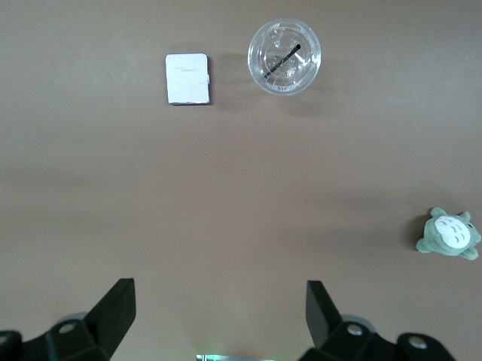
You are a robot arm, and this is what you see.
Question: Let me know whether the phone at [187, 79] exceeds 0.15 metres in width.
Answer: no

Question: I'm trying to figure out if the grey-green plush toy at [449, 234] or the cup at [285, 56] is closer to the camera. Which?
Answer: the cup

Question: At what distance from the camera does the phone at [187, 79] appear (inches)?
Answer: 20.4 inches

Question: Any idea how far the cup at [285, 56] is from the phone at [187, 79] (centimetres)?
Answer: 19.9 centimetres

